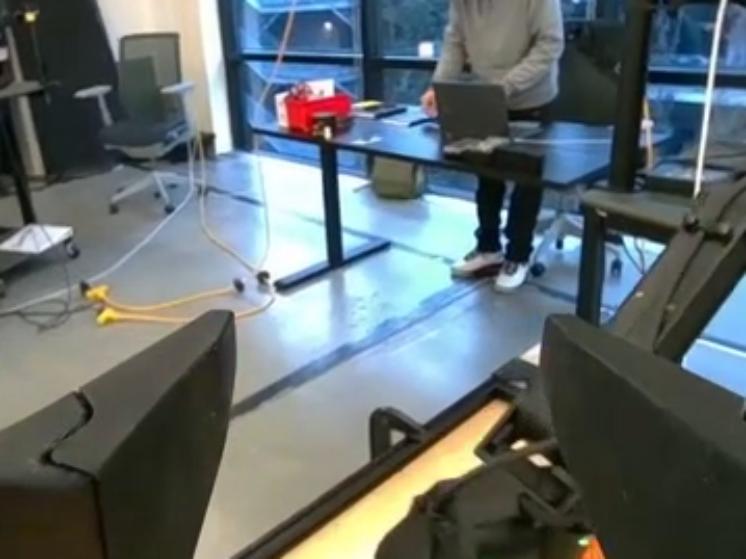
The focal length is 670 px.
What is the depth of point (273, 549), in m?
0.673
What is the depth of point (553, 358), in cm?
10.2
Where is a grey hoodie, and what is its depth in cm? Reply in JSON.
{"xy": [505, 21], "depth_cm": 259.0}
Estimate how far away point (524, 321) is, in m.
2.908
